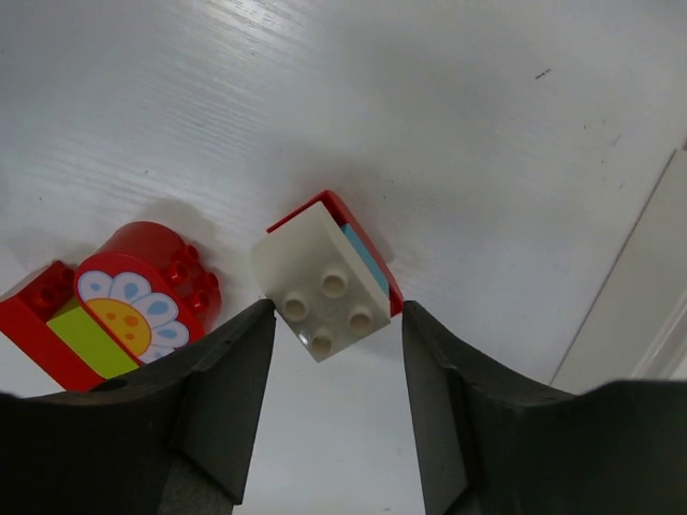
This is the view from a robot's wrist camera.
How far ahead of the fingertips is the narrow tray at (669, 290), measured along the gripper's pointing direction in centimeters?
~2.0 cm

Left or right of the gripper: the narrow tray at (669, 290)?
right

How far would the fingers have to move in a straight line to touch the white-topped brick at (326, 282) in centimeters?
~1.3 cm

